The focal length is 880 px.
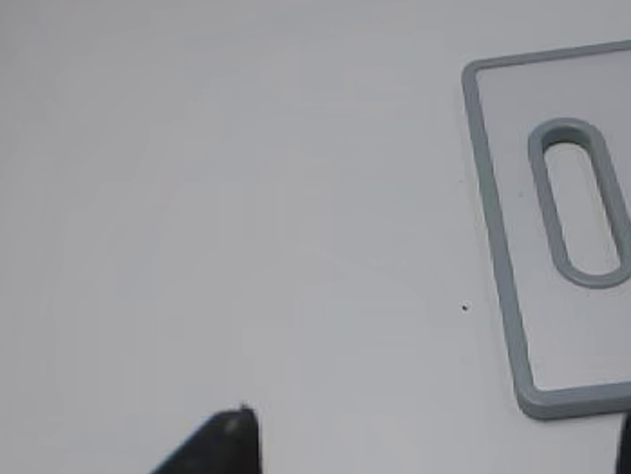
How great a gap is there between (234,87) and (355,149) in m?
0.094

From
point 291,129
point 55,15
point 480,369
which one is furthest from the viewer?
point 55,15

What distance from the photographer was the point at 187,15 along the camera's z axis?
1.933 feet

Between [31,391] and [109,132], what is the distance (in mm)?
167

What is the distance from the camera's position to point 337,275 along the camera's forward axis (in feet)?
1.411

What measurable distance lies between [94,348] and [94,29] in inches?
9.88

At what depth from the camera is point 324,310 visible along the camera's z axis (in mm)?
419

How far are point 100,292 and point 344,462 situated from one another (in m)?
0.158

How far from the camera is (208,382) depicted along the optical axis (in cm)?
40.6

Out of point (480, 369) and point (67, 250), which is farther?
point (67, 250)

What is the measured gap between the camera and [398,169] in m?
0.468

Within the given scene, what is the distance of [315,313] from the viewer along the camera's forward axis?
419 mm

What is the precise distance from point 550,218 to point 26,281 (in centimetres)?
26.2

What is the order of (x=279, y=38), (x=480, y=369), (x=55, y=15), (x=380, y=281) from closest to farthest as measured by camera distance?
(x=480, y=369)
(x=380, y=281)
(x=279, y=38)
(x=55, y=15)

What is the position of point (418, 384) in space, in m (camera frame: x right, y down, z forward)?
(0.045, 0.064, 0.384)

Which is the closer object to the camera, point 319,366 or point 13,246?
point 319,366

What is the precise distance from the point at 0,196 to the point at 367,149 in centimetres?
20.1

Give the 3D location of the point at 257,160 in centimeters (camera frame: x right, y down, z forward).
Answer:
(-3.1, -4.2, 49.1)

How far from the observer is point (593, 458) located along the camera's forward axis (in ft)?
1.137

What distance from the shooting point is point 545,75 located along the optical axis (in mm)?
488

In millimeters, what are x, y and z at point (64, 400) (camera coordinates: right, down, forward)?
(-111, 73, 415)

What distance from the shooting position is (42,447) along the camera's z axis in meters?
0.401

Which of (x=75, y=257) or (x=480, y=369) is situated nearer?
(x=480, y=369)
